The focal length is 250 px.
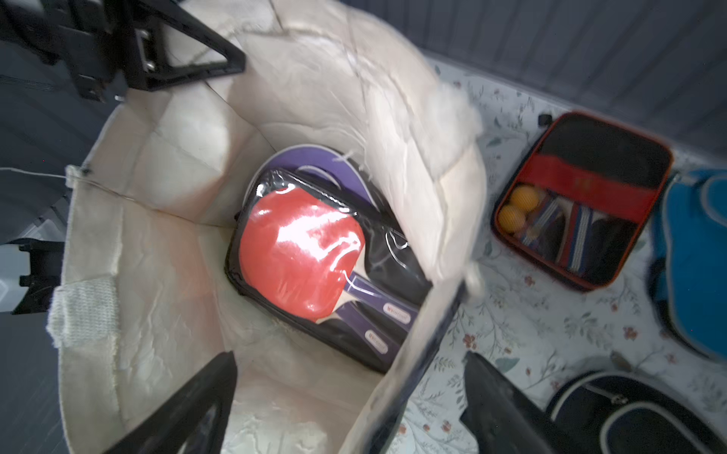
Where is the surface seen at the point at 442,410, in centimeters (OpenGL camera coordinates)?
(11.8, -23.1, -33.8)

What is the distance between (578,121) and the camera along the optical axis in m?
0.421

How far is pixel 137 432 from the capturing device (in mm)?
59

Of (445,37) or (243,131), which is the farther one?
(445,37)

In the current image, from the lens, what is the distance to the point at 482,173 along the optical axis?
0.131 meters

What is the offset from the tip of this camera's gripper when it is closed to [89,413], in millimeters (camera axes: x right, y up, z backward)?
(-174, -66, -72)

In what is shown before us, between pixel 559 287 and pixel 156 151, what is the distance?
1.730ft

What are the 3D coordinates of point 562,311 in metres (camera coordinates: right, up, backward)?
(0.296, -0.116, -0.360)

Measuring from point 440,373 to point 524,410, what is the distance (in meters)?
0.326

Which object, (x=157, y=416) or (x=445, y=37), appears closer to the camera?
(x=157, y=416)

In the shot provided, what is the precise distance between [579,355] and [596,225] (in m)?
0.168

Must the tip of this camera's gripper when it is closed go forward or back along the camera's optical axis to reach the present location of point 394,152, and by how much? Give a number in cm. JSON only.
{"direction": "forward", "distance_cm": 8.0}

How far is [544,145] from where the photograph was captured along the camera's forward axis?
41.4 centimetres

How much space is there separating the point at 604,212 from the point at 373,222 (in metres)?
0.342

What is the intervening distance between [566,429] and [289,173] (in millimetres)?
429

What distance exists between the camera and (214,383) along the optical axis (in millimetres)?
76

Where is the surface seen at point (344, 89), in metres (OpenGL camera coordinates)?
(-0.008, 0.106, -0.215)

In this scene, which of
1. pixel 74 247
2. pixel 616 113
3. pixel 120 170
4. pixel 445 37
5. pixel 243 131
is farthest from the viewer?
pixel 445 37

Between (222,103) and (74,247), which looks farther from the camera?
(222,103)

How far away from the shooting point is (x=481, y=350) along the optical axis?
357 mm

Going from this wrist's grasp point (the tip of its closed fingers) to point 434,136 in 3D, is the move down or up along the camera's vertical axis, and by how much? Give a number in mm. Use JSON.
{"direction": "up", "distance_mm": 96}

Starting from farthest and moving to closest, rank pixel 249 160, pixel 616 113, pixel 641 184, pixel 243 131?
1. pixel 616 113
2. pixel 641 184
3. pixel 249 160
4. pixel 243 131

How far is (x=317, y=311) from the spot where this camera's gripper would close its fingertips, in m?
0.225

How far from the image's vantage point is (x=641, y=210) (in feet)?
1.160

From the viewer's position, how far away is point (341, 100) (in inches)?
9.10

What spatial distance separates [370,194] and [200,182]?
18.8cm

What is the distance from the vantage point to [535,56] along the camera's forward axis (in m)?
0.483
